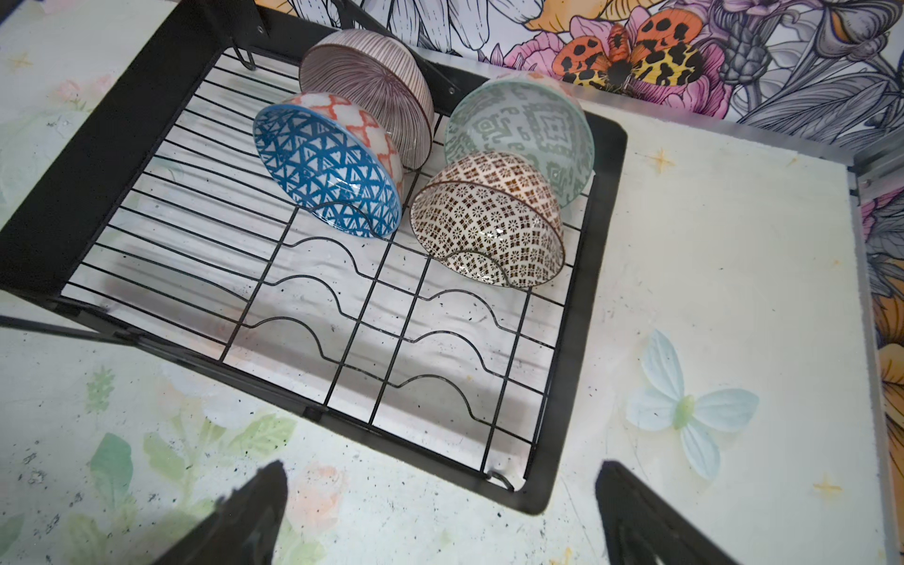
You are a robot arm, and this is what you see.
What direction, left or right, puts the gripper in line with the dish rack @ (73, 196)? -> That's left.
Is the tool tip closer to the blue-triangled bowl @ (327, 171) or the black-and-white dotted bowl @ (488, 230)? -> The black-and-white dotted bowl is the nearer one.
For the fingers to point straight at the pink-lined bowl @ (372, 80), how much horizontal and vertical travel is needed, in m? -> That's 0.059 m left and 0.124 m up.
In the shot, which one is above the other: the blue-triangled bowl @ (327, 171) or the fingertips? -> The blue-triangled bowl @ (327, 171) appears above the fingertips in the shot.
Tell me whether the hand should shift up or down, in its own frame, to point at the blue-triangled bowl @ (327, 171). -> In the end effector's frame, the vertical direction toward the blue-triangled bowl @ (327, 171) is up.
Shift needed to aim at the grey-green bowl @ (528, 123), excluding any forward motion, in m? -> Move the gripper 0.078 m right and 0.092 m up.
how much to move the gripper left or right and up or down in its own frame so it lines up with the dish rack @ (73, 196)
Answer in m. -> To center the dish rack @ (73, 196) on the tool axis, the gripper moves 0.288 m left and 0.044 m up.
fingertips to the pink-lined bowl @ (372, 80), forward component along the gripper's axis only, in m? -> Roughly 0.271 m ahead of the tips.
